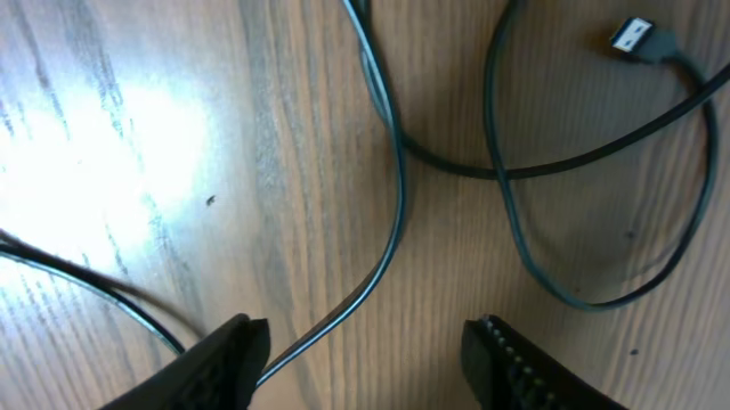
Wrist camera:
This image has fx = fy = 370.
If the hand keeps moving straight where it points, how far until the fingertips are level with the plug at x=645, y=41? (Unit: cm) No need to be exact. Approx. 11 cm
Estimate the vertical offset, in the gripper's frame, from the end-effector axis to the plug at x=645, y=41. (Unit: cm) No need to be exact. Up: 7 cm
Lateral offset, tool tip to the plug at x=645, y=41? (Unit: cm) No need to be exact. Right: 12 cm
